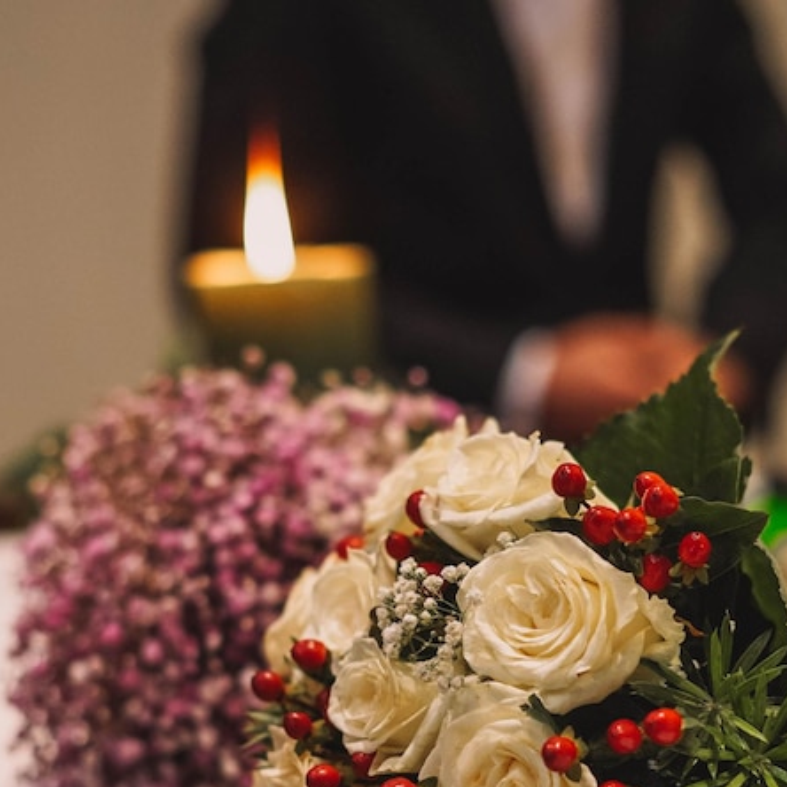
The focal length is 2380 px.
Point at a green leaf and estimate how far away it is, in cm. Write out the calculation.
Position in the image: (674, 440)
Edges: (587, 472), (736, 417)
Apparent size = sqrt((736 - 587)**2 + (472 - 417)**2) = 159 px
True size ~ 5.2 cm
Depth = focal length * true size / apparent size = 2380 * 5.2 / 159 = 77.8 cm
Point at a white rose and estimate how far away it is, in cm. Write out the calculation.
Position in the image: (562, 621)
Edges: (458, 598), (677, 646)
Apparent size = sqrt((677 - 458)**2 + (646 - 598)**2) = 224 px
True size ~ 6.8 cm
Depth = focal length * true size / apparent size = 2380 * 6.8 / 224 = 72.2 cm
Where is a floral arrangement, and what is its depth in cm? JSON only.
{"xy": [552, 741], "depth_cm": 70.2}
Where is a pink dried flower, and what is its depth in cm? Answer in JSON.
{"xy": [181, 580], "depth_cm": 93.5}
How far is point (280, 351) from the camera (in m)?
1.189
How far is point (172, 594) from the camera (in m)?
0.941
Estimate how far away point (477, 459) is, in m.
0.765
